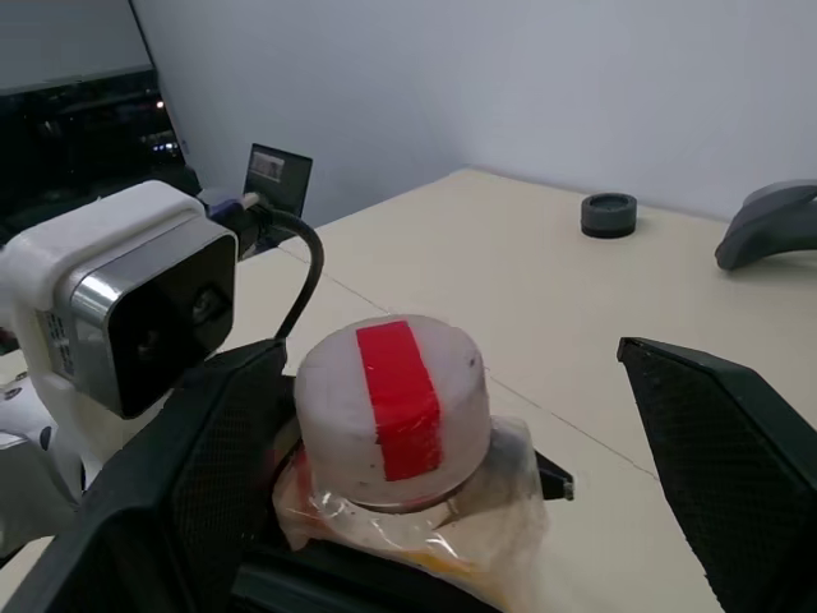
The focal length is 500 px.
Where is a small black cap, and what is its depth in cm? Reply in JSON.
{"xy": [608, 213], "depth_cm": 59.5}
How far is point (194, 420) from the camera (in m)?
0.07
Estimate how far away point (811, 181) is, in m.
0.43
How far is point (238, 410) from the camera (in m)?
0.08
